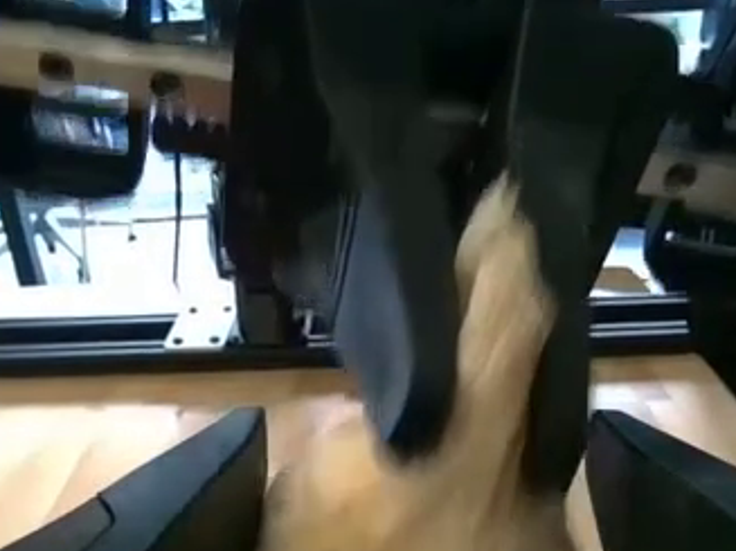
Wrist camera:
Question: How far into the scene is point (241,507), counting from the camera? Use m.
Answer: 0.088m.

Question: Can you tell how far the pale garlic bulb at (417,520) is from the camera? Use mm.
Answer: 78mm.

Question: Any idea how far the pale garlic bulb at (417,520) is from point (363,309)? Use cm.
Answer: 2.8cm.

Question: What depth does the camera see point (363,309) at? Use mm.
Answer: 94mm.

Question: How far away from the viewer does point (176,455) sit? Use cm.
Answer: 8.5cm.

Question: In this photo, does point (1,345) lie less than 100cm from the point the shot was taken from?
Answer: Yes.

